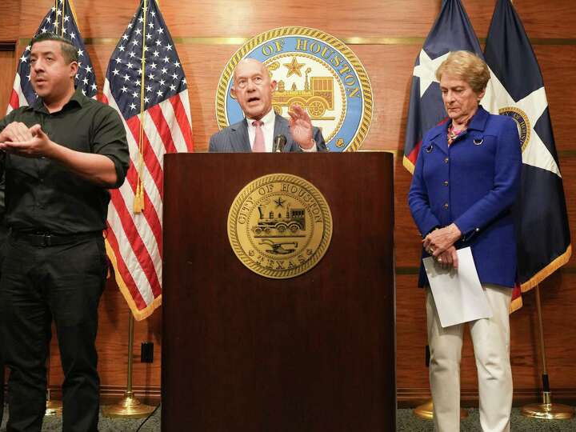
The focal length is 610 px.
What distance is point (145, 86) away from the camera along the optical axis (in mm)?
3394

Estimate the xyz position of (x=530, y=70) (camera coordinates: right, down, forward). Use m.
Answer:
(1.33, -0.80, 3.44)

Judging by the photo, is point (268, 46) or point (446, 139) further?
point (268, 46)

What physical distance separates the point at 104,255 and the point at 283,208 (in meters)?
0.81

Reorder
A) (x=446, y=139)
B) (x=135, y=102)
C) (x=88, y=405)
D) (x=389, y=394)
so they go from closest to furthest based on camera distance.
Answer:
1. (x=389, y=394)
2. (x=88, y=405)
3. (x=446, y=139)
4. (x=135, y=102)

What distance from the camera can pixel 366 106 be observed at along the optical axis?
3643 millimetres

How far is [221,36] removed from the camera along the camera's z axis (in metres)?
3.66

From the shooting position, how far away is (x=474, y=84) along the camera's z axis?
236 centimetres

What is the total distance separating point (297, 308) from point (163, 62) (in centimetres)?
220

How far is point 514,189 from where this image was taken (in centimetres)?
231

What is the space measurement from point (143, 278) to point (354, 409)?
1.90 metres

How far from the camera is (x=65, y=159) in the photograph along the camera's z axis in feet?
6.35

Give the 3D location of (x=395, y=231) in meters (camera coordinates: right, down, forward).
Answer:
(0.63, 0.09, 3.64)

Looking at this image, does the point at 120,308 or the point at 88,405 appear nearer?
the point at 88,405

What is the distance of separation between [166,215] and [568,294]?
9.11ft

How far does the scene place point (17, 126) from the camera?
190cm

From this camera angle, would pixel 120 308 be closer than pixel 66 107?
No

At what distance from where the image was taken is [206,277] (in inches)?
66.9

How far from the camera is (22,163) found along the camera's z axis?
2118 millimetres

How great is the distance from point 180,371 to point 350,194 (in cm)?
68

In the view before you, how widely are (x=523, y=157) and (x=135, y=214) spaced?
6.98 ft

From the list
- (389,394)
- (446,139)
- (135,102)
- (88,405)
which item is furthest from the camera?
(135,102)

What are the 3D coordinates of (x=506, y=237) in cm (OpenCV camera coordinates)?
(81, 8, 234)
